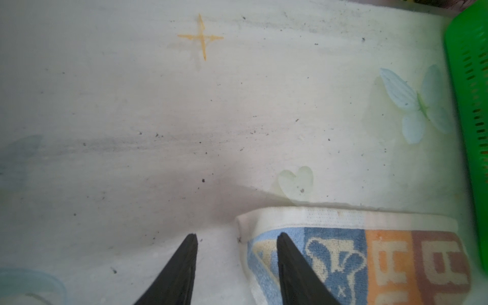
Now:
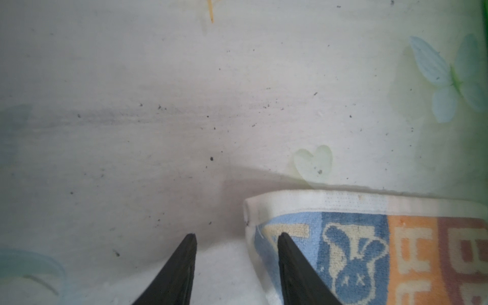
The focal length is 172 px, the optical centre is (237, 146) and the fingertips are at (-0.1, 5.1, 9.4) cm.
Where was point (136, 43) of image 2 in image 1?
[137, 79]
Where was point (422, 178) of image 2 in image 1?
[396, 194]
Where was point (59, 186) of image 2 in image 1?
[64, 208]
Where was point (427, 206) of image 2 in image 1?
[401, 220]
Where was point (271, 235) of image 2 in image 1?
[259, 251]
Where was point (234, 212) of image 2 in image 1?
[224, 230]
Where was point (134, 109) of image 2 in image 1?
[134, 137]
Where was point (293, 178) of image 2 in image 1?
[277, 197]
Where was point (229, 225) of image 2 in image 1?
[219, 242]
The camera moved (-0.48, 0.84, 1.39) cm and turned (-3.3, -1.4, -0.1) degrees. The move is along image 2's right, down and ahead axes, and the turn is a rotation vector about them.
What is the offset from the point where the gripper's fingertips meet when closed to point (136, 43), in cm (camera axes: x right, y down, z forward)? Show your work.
In image 1: (137, 79)
Lens distortion: small
Corrected for the turn = (137, 79) rotated by (3.3, 1.4, 0.1) degrees = (140, 68)
Parallax in y = 68 − 43 = 25 px
Pixels from centre = 68 − 146 = -78 px
Depth = (focal length × move down − pixels from centre × move ahead) ÷ parallax = (172 × 0.84 − (-78) × 1.39) ÷ 25 = (144.48 − (-108.42)) ÷ 25 = 252.9 ÷ 25 = 10.1 cm
Right of the camera ≈ -6.0 cm
Down from the camera ≈ -5.7 cm
Offset = (right, down, depth) − fingertips = (-6.0, -5.7, 10.1) − (-0.1, 5.1, 9.4) = (-5.9, -10.8, 0.7) cm
Between the fingers? no
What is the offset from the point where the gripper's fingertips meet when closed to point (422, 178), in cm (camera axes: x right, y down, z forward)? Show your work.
In image 1: (396, 194)
Lens distortion: small
Corrected for the turn = (396, 194) rotated by (3.3, 1.4, 0.1) degrees = (401, 185)
Parallax in x = 401 − 422 = -21 px
Pixels from centre = 401 − 237 = 164 px
Depth = (focal length × move right − pixels from centre × move ahead) ÷ parallax = (172 × (-0.48) − 164 × 1.39) ÷ (-21) = (-82.56 − 227.96) ÷ (-21) = -310.52 ÷ (-21) = 14.8 cm
Right of the camera ≈ 16.0 cm
Down from the camera ≈ 2.6 cm
Offset = (right, down, depth) − fingertips = (16.0, 2.6, 14.8) − (-0.1, 5.1, 9.4) = (16.1, -2.5, 5.4) cm
Between the fingers? no
